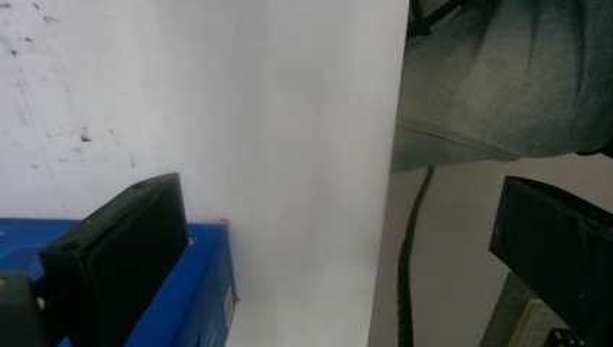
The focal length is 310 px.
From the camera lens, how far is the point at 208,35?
226 millimetres

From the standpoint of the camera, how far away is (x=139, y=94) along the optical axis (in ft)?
0.800

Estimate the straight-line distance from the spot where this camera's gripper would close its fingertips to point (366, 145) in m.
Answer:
0.151

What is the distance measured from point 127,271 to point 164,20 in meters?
0.213

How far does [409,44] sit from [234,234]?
0.982 ft

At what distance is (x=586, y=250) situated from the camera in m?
0.066

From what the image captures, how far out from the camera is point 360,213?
28.0 cm

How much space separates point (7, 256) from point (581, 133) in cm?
55.4

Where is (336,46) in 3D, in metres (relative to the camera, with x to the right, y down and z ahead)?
(0.021, -0.092, 0.228)

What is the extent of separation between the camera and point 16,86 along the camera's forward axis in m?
0.243

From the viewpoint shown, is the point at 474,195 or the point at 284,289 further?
the point at 474,195

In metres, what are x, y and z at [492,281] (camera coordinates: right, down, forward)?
(0.663, 0.385, 1.115)

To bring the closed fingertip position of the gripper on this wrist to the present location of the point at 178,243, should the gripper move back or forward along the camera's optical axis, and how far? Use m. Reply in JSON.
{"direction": "back", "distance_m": 0.024}

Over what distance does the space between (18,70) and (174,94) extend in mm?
119

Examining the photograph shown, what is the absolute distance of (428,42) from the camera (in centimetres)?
36.7

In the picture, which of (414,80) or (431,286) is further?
(431,286)

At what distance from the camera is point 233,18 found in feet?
0.727

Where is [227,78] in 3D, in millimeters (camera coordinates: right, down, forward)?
(-60, -72, 238)

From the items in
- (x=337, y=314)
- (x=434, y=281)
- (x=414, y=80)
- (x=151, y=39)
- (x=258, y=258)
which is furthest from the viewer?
(x=434, y=281)

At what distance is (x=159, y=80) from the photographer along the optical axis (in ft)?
0.785

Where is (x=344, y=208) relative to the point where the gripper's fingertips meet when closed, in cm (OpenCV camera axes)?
(2.4, 2.4, 16.6)

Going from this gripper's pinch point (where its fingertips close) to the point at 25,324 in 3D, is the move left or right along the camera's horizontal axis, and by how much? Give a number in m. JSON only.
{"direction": "left", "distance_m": 0.054}

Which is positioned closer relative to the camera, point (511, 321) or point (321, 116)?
point (321, 116)

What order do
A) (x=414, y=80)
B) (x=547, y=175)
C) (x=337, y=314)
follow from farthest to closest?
(x=547, y=175) → (x=414, y=80) → (x=337, y=314)

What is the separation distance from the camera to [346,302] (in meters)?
0.322

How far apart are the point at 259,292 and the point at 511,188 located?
28.1 cm

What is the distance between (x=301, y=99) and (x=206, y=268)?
14.8cm
